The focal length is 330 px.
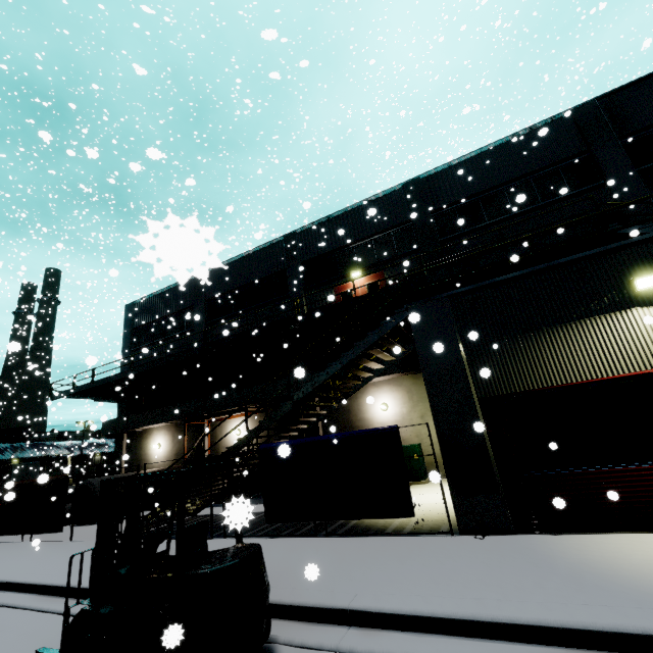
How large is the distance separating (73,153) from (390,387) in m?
14.8

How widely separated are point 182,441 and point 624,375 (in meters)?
22.4

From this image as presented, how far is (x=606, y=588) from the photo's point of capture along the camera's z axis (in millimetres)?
3773

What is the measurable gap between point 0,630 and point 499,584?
8186 millimetres

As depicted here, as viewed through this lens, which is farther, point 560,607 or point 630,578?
point 630,578

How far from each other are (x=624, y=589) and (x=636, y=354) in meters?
4.21

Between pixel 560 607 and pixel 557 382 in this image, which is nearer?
pixel 560 607

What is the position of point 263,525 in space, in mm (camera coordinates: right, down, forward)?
(-1917, 6095, 9977)

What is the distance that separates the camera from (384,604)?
159 inches

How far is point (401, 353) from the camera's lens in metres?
11.1

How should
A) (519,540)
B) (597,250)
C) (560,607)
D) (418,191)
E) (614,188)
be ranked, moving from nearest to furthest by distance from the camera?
(560,607)
(519,540)
(597,250)
(614,188)
(418,191)

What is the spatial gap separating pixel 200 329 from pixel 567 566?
22.2m

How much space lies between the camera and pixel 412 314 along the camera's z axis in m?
4.79

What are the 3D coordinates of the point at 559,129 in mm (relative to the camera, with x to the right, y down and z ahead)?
(10973, -9292, 15367)

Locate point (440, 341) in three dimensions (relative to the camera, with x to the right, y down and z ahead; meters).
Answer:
(2.63, 0.34, 7.55)

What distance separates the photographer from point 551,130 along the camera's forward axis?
15.5 metres

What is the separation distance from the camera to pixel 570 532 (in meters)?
5.95

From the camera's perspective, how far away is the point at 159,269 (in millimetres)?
541

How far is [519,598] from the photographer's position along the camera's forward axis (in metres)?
3.82

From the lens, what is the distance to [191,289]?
965 inches

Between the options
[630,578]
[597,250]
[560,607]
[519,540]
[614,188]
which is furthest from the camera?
[614,188]

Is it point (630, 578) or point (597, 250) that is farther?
point (597, 250)

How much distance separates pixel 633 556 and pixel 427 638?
3165 millimetres
